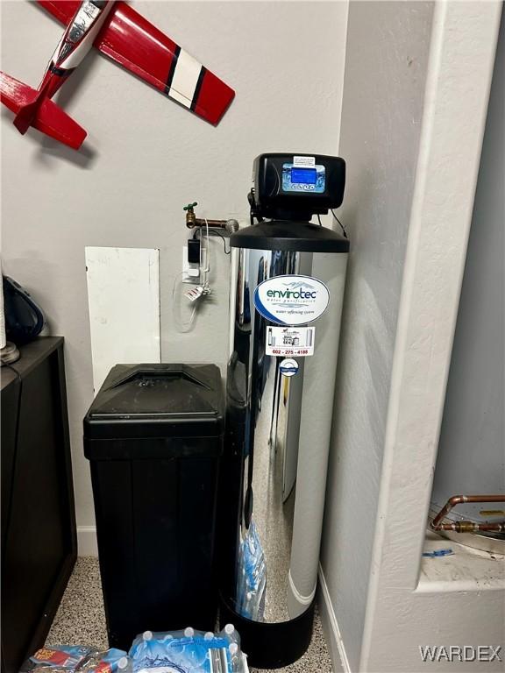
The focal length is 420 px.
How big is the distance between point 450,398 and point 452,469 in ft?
0.63

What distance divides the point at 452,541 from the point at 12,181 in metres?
1.63

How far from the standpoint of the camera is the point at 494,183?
0.89 m

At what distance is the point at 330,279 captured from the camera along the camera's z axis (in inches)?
39.7

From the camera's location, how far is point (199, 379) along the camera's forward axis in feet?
4.15

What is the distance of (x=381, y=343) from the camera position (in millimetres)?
952

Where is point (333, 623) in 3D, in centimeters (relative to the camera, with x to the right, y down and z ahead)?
(24, 85, 125)

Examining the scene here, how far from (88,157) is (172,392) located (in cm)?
77

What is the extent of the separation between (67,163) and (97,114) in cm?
17

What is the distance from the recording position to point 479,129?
2.52 feet

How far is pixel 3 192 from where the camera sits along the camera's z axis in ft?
4.25

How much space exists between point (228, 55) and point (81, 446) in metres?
1.37

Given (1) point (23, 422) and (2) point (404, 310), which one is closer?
(2) point (404, 310)

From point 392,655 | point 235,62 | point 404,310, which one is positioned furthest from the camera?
point 235,62

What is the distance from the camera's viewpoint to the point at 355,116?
1.19 m

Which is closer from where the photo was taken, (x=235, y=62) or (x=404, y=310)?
(x=404, y=310)

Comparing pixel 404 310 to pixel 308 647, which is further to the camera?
pixel 308 647

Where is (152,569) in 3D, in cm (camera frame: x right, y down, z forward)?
(-28, 65, 118)

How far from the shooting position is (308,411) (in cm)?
109

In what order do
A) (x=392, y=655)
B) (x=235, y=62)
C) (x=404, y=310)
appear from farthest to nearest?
(x=235, y=62) > (x=392, y=655) > (x=404, y=310)

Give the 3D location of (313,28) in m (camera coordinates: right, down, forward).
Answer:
(0.18, -0.93, 1.26)

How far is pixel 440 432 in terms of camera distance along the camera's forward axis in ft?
3.42

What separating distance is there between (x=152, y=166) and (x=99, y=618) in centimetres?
143
